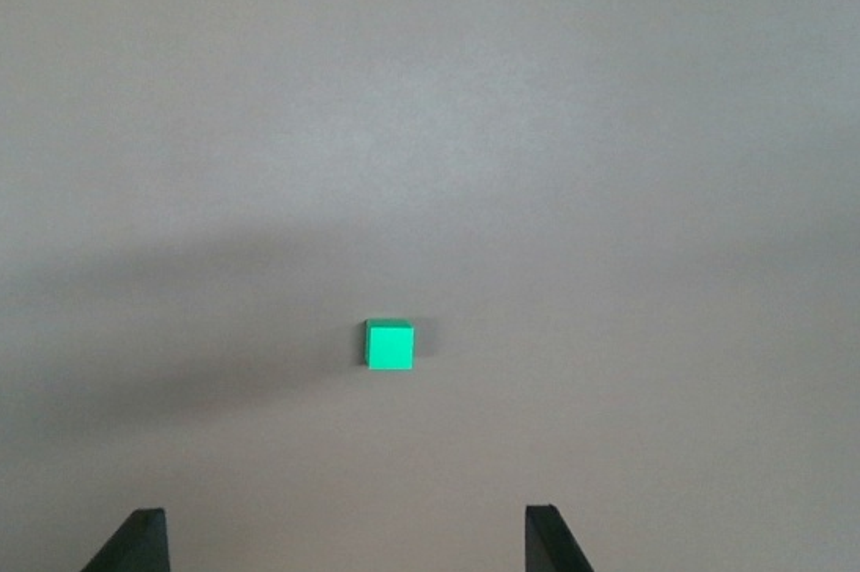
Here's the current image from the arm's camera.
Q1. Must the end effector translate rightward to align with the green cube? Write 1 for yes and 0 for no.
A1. 1

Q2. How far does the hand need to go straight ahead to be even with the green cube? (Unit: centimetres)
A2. around 33.3 centimeters

